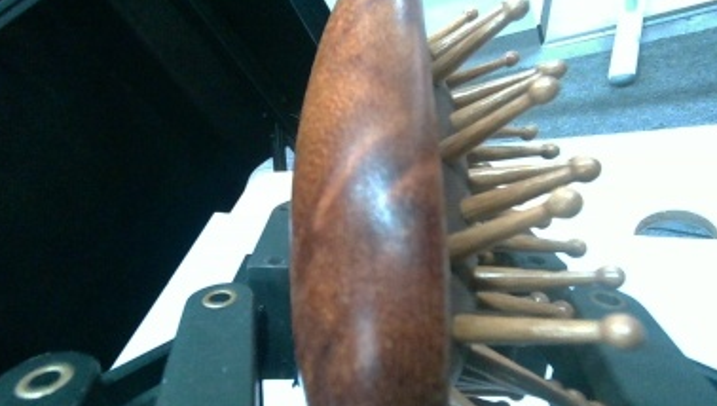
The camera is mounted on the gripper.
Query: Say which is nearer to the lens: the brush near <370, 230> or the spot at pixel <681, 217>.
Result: the brush near <370, 230>
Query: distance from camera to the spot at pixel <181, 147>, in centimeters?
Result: 130.7 centimeters
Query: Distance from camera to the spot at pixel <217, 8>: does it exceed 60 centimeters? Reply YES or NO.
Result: YES
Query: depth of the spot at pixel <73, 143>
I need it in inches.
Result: 41.9 inches
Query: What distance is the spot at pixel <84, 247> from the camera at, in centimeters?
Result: 110.4 centimeters
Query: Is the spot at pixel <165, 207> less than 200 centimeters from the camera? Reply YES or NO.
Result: YES
